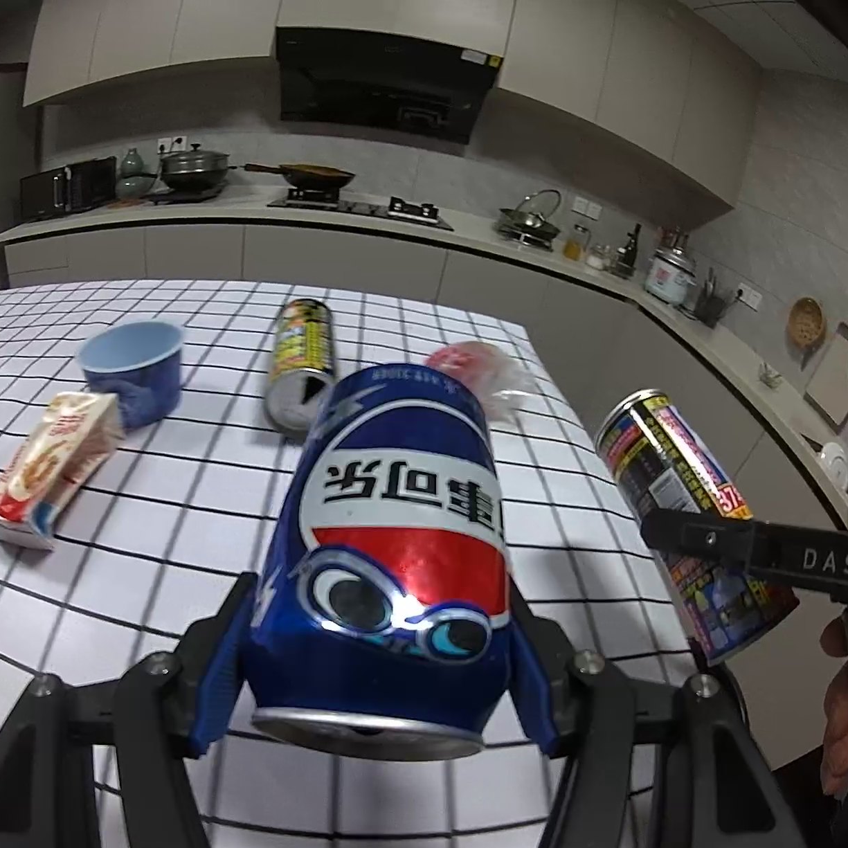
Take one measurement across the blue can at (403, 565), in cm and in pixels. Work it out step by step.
Actual span ≈ 5.5 cm
Endpoints: (273, 533), (508, 592)
Span in pixels = √((508 − 273)² + (592 − 533)²) = 242 px
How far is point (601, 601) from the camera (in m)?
0.215
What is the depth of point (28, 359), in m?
0.311
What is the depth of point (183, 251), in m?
1.377
